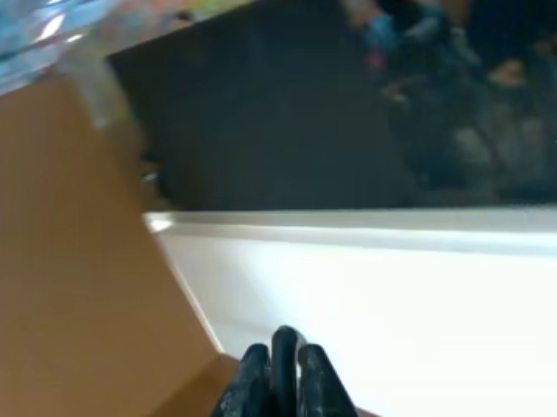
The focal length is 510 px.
Guess how far the surface at x=73, y=360 is from the lens.
[A] 29 inches
[B] 43 inches
B
Let me know the depth of the surface at x=261, y=124.
[A] 22 inches
[B] 42 inches
B
I want to know how far the surface at x=73, y=360 is from the surface at x=6, y=306.
[A] 10 inches
[B] 5 inches
[C] 3 inches
[D] 7 inches
D
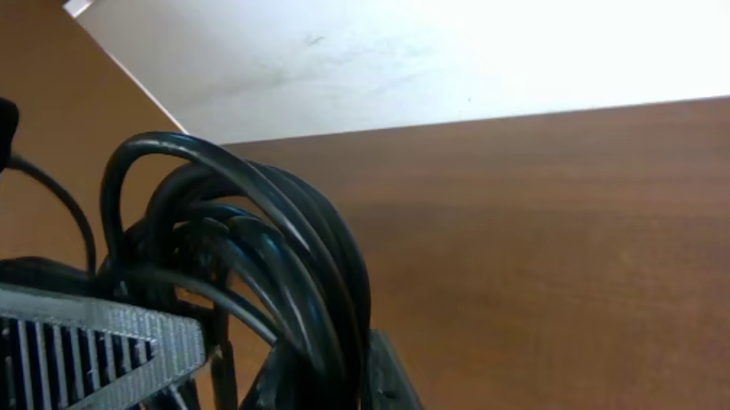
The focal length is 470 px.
Guess how far the surface at x=44, y=25 is from the lens.
[A] 70 inches
[B] 48 inches
[C] 23 inches
[D] 33 inches
D
Let me know the depth of the surface at x=684, y=275.
[A] 8 inches
[B] 4 inches
[C] 15 inches
C
I want to know how far the surface at x=642, y=215 is from the surface at x=44, y=25.
[A] 22 inches
[B] 12 inches
[C] 40 inches
C
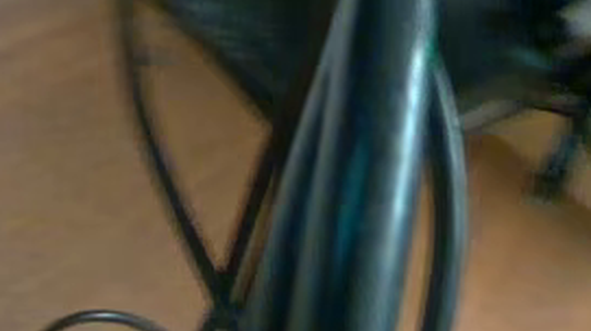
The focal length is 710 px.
Guess how far the surface at x=561, y=214 is from the lens.
[A] 30 inches
[B] 14 inches
A
Let me know the depth of the surface at x=524, y=51.
[A] 7 inches
[B] 14 inches
[C] 29 inches
A
I want to know how far the surface at x=561, y=214 is from the surface at x=40, y=90.
[A] 10 inches
[B] 21 inches
B
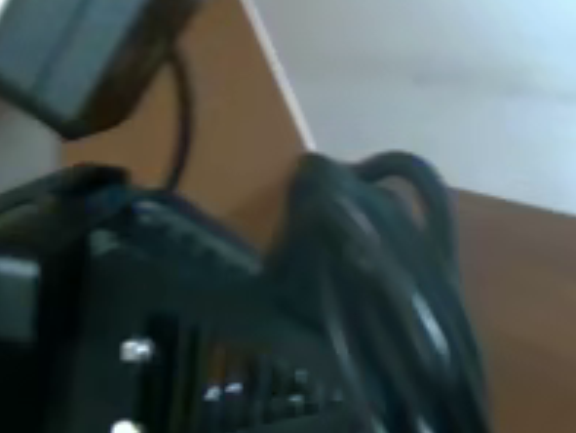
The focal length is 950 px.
Guess how far the surface at x=179, y=255 is from the lens.
[A] 9 inches
[B] 5 inches
A
Let me know the depth of the surface at x=30, y=138.
[A] 9 inches
[B] 2 inches
[C] 5 inches
A
I want to know how far the surface at x=501, y=92 is from the surface at x=504, y=375.
[A] 10 inches
[B] 7 inches
A
